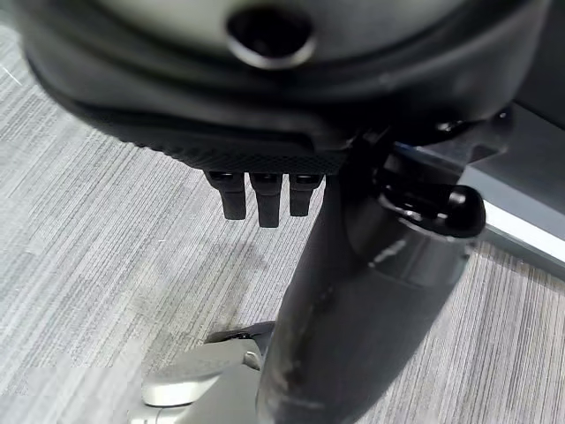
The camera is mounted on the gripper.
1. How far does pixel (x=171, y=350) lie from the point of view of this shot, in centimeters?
roughly 52.0 cm
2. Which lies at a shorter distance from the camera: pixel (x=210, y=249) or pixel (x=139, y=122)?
pixel (x=139, y=122)
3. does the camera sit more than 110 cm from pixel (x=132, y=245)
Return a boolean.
false
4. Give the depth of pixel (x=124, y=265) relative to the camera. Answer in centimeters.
roughly 53.6 cm
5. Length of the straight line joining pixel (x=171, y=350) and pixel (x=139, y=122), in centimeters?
roughly 56.9 cm
